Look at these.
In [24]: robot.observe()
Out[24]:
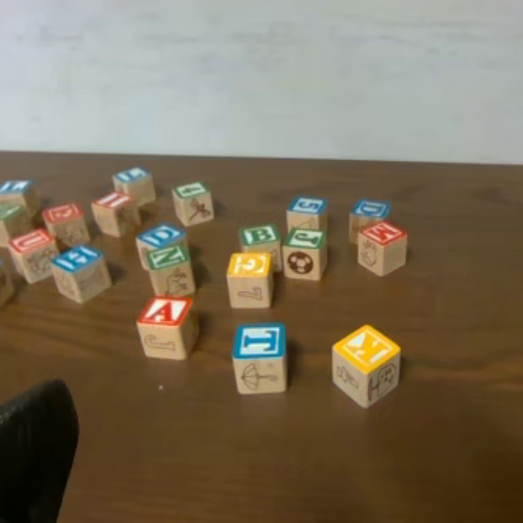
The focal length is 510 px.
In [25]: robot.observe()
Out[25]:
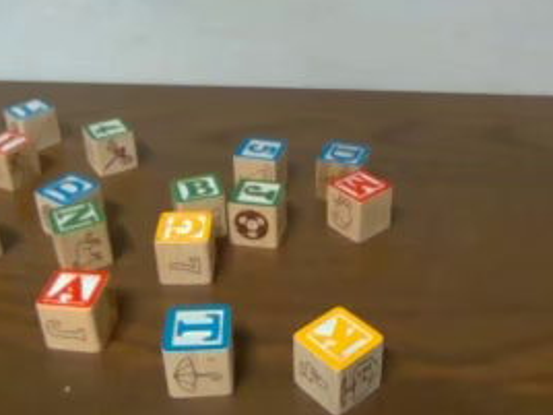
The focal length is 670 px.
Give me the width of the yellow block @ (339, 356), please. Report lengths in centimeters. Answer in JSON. {"result_cm": 4.4}
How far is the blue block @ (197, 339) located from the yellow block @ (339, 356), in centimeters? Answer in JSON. {"result_cm": 6.5}
